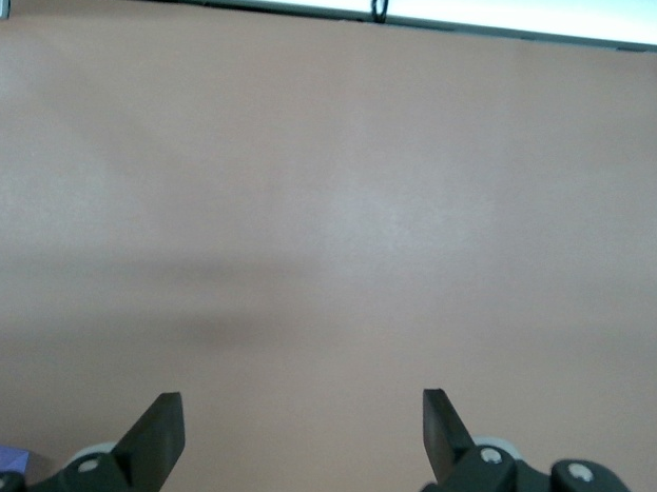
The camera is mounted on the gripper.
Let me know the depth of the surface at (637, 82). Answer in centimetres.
54.1 centimetres

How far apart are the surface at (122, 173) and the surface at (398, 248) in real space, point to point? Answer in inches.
14.3 inches

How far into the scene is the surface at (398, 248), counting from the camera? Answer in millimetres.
529 millimetres

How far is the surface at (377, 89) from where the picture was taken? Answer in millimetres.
527 millimetres

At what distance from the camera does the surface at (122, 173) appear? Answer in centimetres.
51.5 centimetres

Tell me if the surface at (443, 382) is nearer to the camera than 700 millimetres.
yep

